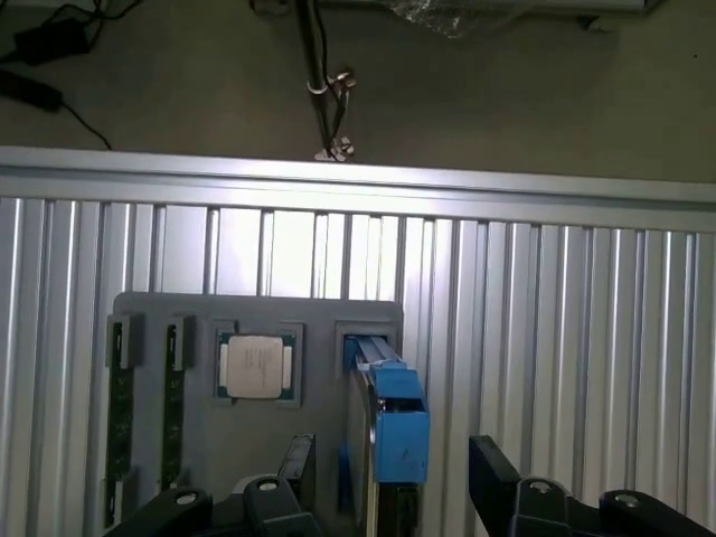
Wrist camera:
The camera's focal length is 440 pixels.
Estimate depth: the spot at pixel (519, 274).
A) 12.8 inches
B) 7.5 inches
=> A
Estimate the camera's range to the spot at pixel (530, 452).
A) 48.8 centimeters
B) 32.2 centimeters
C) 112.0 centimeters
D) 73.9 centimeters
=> B
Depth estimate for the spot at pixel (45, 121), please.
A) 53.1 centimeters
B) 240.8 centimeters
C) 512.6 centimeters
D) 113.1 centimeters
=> D
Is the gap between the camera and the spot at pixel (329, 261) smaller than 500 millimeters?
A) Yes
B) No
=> A
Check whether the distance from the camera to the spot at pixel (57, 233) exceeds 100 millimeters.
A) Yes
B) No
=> A
